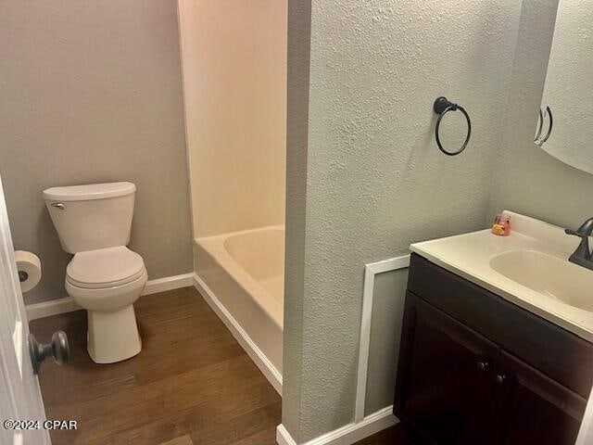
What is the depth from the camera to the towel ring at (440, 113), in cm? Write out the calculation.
Edges: (446, 97), (449, 156)
Real size across the line of sight ~ 20.2 cm
Size in pixels = sqrt((449 - 446)**2 + (156 - 97)**2) = 59 px
Focal length ~ 420 px
Depth = focal length * real size / size in pixels = 420 * 20.2 / 59 = 143.8 cm
